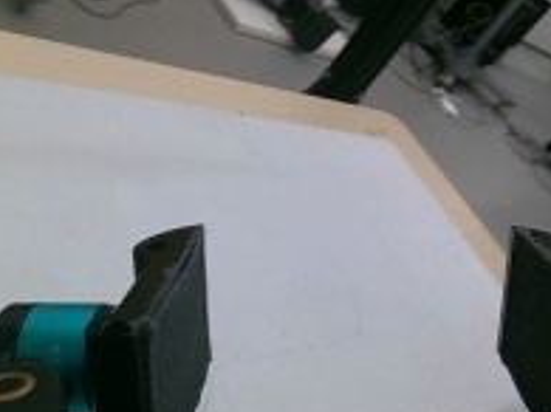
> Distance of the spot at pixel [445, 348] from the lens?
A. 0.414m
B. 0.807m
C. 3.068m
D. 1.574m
A
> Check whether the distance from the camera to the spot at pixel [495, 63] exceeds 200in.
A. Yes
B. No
B
